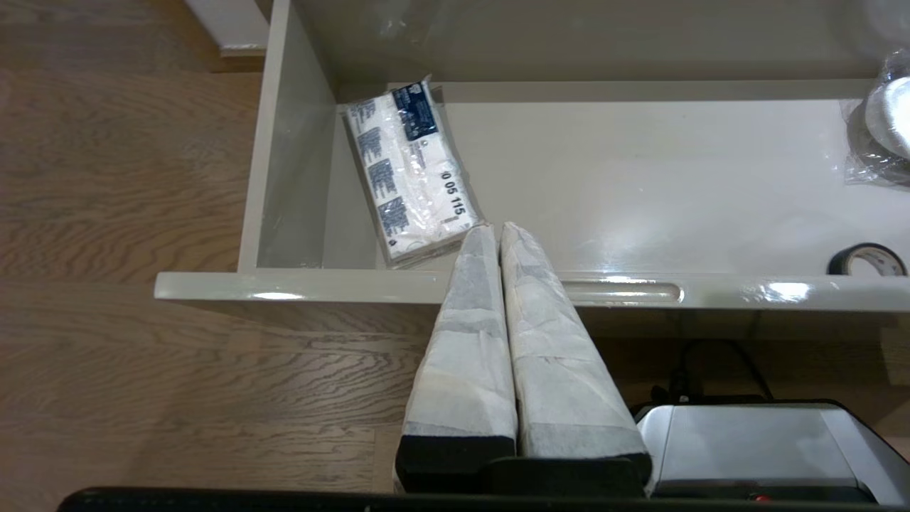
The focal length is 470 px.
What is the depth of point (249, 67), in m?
1.055
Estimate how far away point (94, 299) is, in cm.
95.4
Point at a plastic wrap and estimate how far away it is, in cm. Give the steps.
Location: (415, 185)
Endpoints: (384, 94), (438, 253)
Size in the image = √((438 - 384)² + (253 - 94)²) = 168 px
Real size ≈ 19.4 cm
Depth = focal length × real size / size in the image = 470 × 19.4 / 168 = 54.3 cm
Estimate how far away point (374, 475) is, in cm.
82.9
